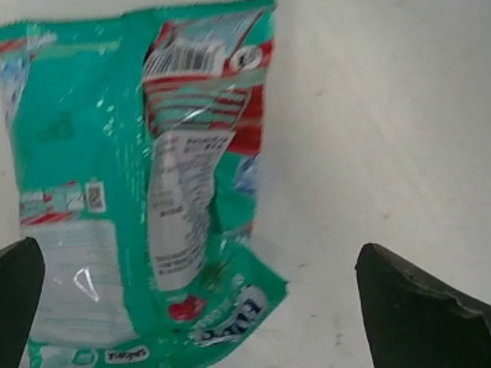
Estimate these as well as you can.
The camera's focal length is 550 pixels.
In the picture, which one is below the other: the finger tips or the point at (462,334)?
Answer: The point at (462,334)
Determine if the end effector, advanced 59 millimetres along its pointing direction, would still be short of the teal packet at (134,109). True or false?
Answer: True
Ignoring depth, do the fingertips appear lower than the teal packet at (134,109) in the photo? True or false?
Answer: True
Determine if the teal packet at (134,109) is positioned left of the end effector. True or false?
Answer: True
